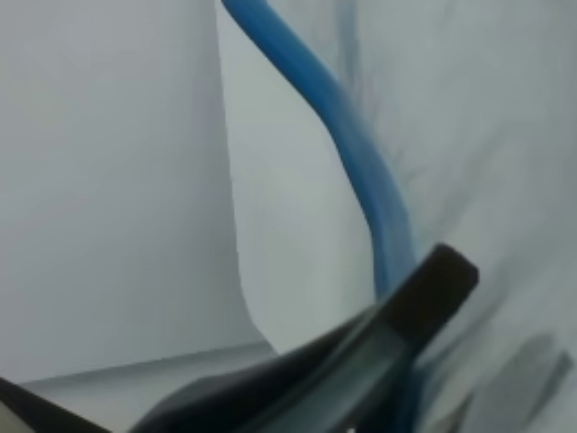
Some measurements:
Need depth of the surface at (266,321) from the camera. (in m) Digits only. 0.766
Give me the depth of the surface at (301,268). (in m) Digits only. 0.676
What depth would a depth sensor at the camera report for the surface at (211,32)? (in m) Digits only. 0.788
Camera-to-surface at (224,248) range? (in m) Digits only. 0.844
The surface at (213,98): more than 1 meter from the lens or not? nope
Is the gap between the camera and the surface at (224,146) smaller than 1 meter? yep
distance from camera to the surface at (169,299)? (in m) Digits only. 0.842
